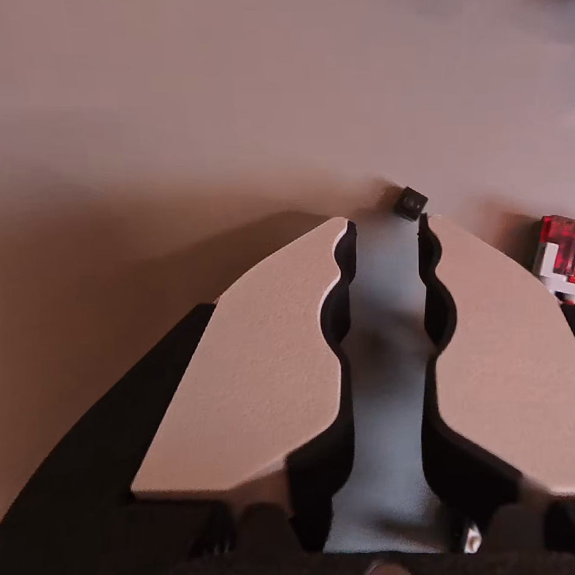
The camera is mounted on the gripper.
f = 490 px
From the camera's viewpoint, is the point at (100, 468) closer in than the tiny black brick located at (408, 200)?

yes

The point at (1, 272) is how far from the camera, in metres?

~0.182 m

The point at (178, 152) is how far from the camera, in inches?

~6.5 in

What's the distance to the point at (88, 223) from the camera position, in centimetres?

~17.4 cm

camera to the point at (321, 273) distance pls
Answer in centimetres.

~10.4 cm

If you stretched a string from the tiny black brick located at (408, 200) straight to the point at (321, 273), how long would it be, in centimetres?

~5.5 cm

